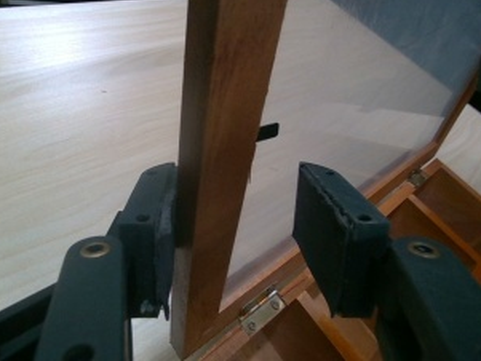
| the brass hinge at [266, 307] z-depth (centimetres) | 16.5 |
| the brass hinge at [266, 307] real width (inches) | 0.5 |
